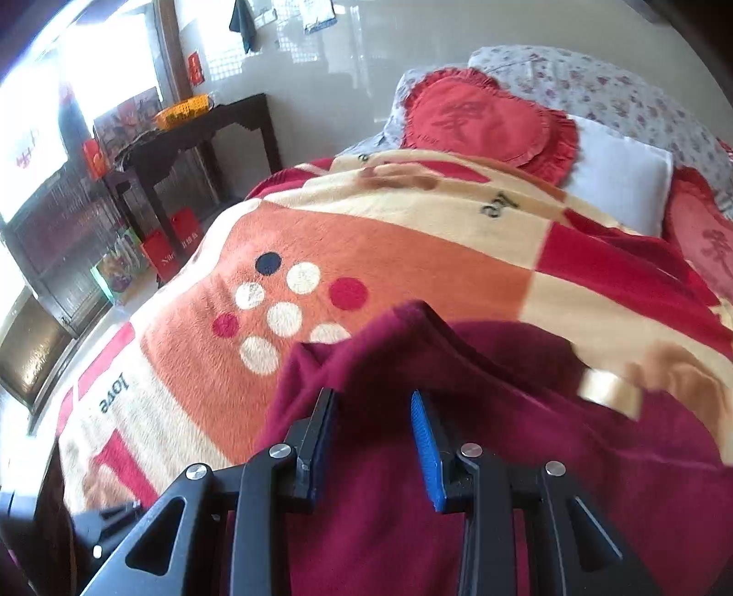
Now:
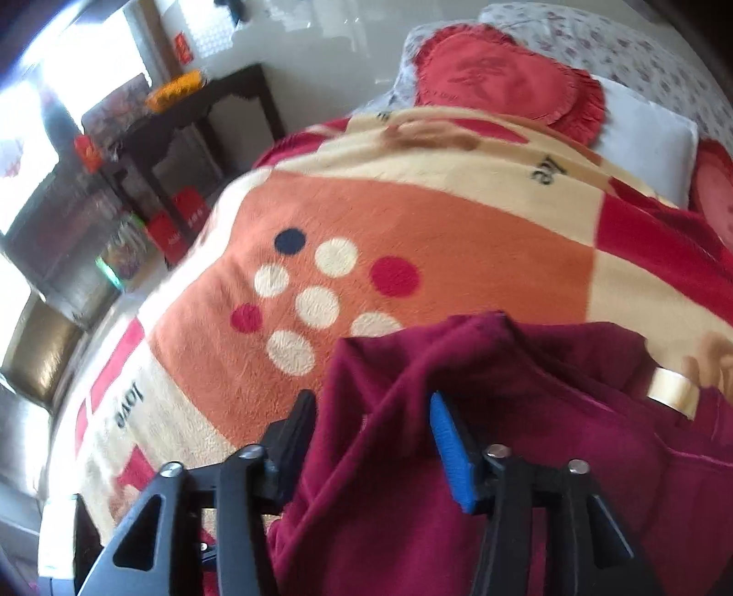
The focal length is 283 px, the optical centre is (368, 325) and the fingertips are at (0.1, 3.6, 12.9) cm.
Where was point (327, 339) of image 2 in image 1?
[290, 345]
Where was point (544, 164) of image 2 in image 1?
[496, 200]
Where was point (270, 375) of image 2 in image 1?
[240, 373]
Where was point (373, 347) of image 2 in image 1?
[322, 349]
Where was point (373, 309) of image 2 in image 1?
[329, 321]
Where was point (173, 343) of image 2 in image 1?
[160, 343]
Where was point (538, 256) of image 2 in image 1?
[477, 279]
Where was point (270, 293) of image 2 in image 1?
[247, 305]
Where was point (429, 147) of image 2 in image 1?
[396, 187]
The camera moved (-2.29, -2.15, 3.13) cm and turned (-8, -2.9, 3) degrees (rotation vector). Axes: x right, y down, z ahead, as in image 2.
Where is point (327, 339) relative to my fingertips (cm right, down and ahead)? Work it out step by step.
Match in image 1: (290, 345)
Lens distortion: small
Corrected for the turn = (290, 345) rotated by (8, 2.9, -3) degrees = (305, 309)
Parallax in y = 309 − 339 = -30 px
Pixels from centre = 309 − 325 = -16 px
Depth = (focal length × move down − pixels from centre × move ahead) ÷ parallax = (283 × (-2.15) − (-16) × 3.13) ÷ (-30) = (-608.45 − (-50.08)) ÷ (-30) = -558.37 ÷ (-30) = 18.6 cm
Right of the camera = (x − centre x) × depth ÷ focal length = (327 − 368) × 18.6 ÷ 283 = -2.7 cm
Down from the camera = (y − centre y) × depth ÷ focal length = (339 − 325) × 18.6 ÷ 283 = 0.9 cm
Offset = (right, down, depth) − fingertips = (-2.7, 0.9, 18.6) − (0.1, 3.6, 12.9) = (-2.8, -2.7, 5.7) cm
Would closing now pinch that exact spot? no
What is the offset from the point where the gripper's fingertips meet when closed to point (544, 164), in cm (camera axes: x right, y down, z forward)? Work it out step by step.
Match in image 1: (496, 200)
Lens distortion: too large to triangulate
Depth ≈ 18.3 cm
Right of the camera ≈ 15.5 cm
Down from the camera ≈ -14.2 cm
Offset = (right, down, depth) − fingertips = (15.5, -14.2, 18.3) − (0.1, 3.6, 12.9) = (15.4, -17.8, 5.4) cm
Would closing now pinch that exact spot? no
